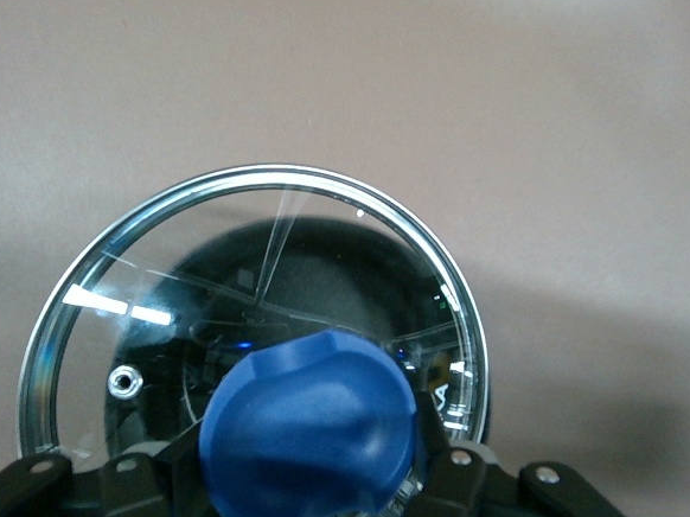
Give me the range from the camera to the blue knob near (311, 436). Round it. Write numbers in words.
thirteen centimetres
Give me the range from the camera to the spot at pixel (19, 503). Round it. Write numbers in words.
nine centimetres
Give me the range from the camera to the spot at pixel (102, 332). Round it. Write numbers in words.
twenty-six centimetres
